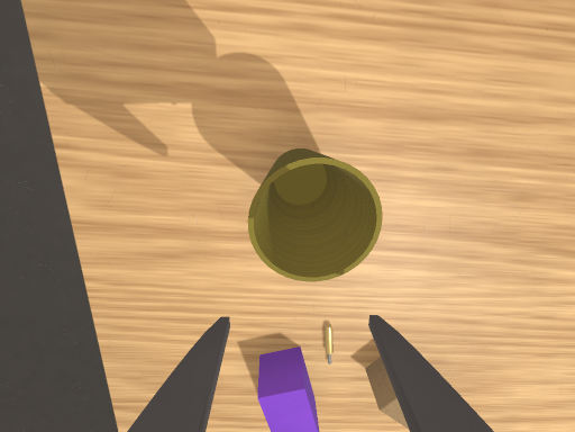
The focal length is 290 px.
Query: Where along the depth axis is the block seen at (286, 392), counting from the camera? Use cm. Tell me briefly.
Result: The block seen at (286, 392) has a depth from the camera of 26.2 centimetres.
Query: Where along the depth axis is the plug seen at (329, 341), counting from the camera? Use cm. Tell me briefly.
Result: The plug seen at (329, 341) has a depth from the camera of 29.5 centimetres.
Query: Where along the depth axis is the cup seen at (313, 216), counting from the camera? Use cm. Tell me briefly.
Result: The cup seen at (313, 216) has a depth from the camera of 22.0 centimetres.
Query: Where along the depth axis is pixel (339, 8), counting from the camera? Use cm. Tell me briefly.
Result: Pixel (339, 8) has a depth from the camera of 19.3 centimetres.
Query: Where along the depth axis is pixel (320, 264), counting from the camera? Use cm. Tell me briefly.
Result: Pixel (320, 264) has a depth from the camera of 17.0 centimetres.
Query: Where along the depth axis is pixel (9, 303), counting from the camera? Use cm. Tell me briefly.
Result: Pixel (9, 303) has a depth from the camera of 121.8 centimetres.
